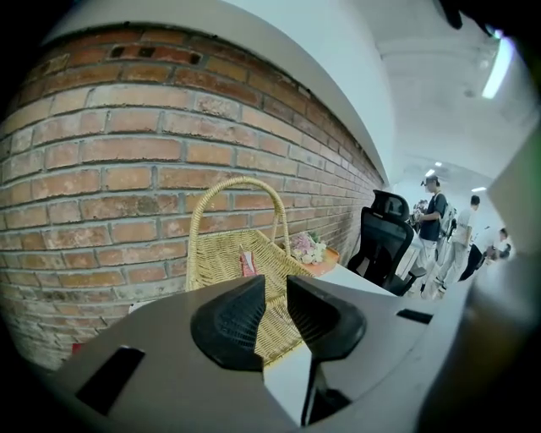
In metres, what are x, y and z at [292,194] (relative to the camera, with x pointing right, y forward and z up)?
(0.077, 0.473, 0.075)

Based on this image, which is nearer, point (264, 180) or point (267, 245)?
point (267, 245)

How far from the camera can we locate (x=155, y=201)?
8.45 inches

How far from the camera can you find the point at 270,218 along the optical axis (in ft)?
1.44

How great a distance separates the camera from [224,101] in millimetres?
233

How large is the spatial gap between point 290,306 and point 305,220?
508 mm

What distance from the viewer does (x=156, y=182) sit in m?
0.21

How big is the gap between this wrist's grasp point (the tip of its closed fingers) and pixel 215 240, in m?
0.19

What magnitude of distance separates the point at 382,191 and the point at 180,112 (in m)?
1.06

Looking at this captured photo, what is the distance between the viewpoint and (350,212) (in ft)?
3.21

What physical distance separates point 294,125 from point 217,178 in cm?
31.5

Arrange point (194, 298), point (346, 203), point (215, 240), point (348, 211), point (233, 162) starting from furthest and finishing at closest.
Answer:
1. point (348, 211)
2. point (346, 203)
3. point (233, 162)
4. point (215, 240)
5. point (194, 298)

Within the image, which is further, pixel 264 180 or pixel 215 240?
pixel 264 180

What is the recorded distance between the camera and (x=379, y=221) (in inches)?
29.40

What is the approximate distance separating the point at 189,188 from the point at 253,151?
0.619 ft

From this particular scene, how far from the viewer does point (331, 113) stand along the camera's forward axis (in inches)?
18.89

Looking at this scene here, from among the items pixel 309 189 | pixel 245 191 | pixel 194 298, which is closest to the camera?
pixel 194 298

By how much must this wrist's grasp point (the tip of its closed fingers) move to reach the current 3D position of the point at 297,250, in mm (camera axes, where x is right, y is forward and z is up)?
(80, 331, -76)

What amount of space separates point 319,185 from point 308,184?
87mm

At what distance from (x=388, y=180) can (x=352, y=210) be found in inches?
51.40

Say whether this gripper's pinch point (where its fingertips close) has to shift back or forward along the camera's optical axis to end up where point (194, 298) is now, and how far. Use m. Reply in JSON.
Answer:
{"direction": "back", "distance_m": 0.049}

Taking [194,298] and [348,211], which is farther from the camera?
[348,211]

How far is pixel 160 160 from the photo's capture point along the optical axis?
19.9cm

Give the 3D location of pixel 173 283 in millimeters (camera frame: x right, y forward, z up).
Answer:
(-279, 279, -195)

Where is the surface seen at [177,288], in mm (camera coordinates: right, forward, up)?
(-277, 287, -215)

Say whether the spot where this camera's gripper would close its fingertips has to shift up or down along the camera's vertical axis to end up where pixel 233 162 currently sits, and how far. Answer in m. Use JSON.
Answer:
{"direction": "up", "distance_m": 0.186}

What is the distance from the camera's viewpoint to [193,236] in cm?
13.0
